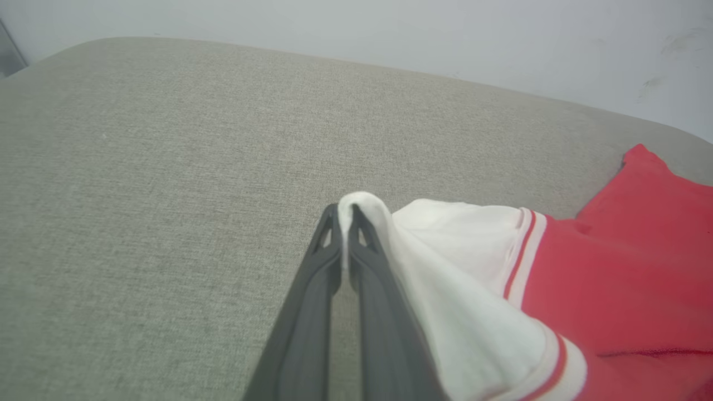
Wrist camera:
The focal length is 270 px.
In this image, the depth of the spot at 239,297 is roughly 0.15 metres.
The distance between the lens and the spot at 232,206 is 0.18 metres.
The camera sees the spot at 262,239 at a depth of 0.17 metres.
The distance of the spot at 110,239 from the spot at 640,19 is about 0.90 metres.
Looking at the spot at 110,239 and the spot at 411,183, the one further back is the spot at 411,183.
